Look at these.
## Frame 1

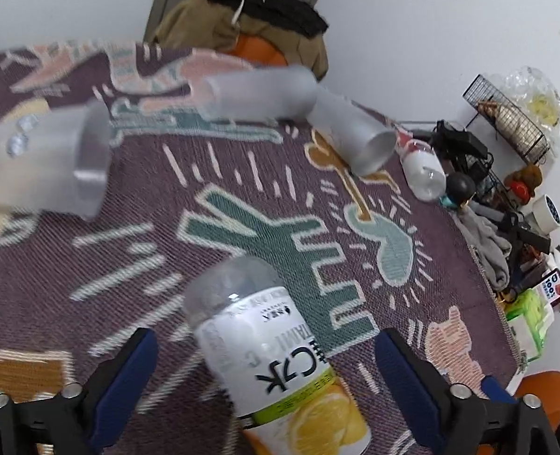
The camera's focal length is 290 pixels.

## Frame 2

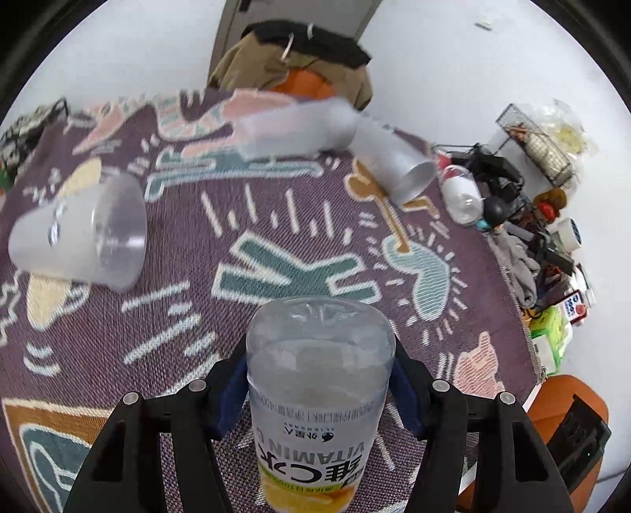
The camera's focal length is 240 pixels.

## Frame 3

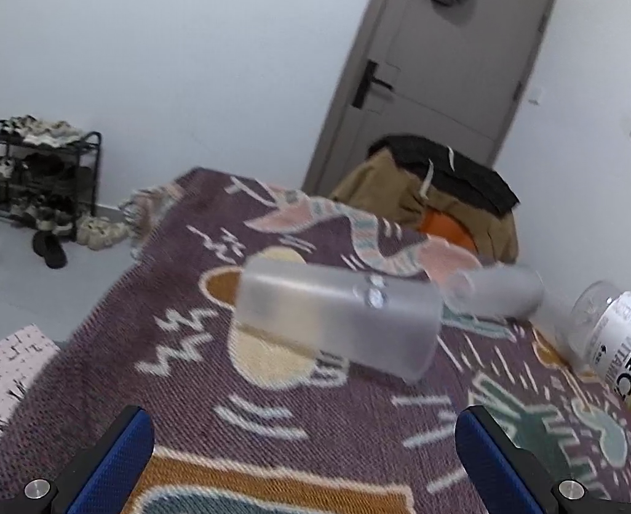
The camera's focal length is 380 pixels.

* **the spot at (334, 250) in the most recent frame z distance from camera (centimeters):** 51
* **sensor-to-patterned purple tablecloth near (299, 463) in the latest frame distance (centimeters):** 20
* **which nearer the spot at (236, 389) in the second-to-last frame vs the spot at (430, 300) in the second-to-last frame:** spot at (236, 389) in the second-to-last frame
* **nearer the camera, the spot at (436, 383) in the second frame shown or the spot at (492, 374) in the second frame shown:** spot at (436, 383) in the second frame shown
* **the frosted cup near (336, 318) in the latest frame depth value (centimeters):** 28
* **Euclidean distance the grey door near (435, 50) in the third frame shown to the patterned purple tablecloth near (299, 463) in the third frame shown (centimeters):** 184
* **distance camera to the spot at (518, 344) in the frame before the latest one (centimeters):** 30
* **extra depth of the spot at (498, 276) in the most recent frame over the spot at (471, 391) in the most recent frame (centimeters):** 15
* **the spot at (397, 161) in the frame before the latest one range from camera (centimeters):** 28
